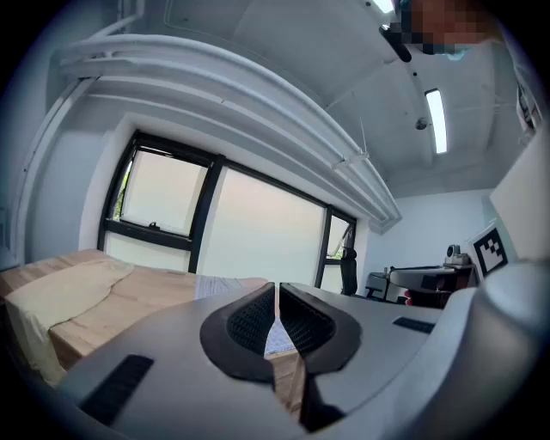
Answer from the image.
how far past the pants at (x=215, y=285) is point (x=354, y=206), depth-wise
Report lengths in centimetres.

127.9

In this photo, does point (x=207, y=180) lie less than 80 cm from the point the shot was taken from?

No

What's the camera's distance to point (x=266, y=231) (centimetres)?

151.6

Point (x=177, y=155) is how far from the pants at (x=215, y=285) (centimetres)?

118.5

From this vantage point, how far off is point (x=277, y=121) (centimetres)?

90.9

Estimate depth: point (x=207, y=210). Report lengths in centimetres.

108.3

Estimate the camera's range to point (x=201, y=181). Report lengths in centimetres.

116.3

